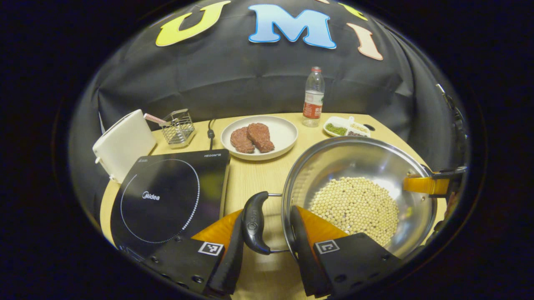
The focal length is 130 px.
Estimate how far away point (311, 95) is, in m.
0.358
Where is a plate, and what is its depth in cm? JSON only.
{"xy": [282, 129], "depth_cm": 40.5}
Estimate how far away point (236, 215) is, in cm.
12.7
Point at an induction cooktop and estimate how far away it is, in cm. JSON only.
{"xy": [169, 200], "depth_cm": 15.6}
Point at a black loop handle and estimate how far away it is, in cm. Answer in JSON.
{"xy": [253, 223], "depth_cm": 10.9}
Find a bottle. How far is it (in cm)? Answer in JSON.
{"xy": [314, 90], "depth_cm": 34.6}
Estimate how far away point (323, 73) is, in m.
0.412
